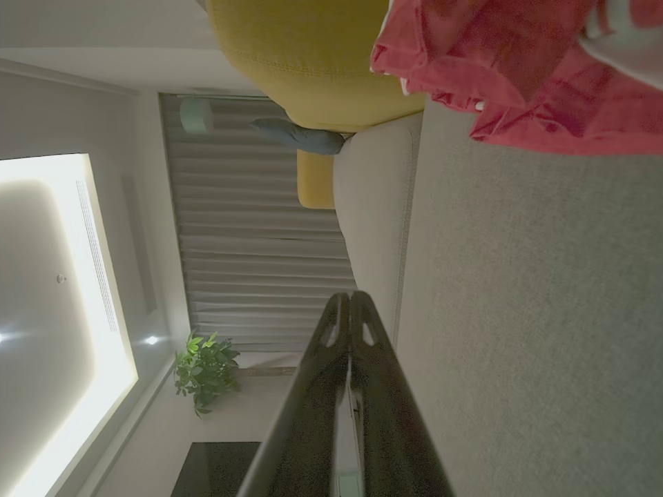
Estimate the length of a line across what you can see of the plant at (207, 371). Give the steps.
True size ≈ 65.0 cm
Endpoints: (186, 344), (224, 392)
Apparent size = √((224 − 186)² + (392 − 344)²) = 61 px
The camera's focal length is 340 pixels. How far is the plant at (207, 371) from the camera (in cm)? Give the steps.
Depth = focal length × true size ÷ apparent size = 340 × 65.0 ÷ 61 = 362.3 cm
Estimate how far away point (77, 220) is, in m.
2.628
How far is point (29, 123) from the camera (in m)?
2.168
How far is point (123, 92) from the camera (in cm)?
314.8
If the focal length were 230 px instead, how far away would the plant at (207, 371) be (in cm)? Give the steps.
Depth = focal length × true size ÷ apparent size = 230 × 65.0 ÷ 61 = 245.1 cm
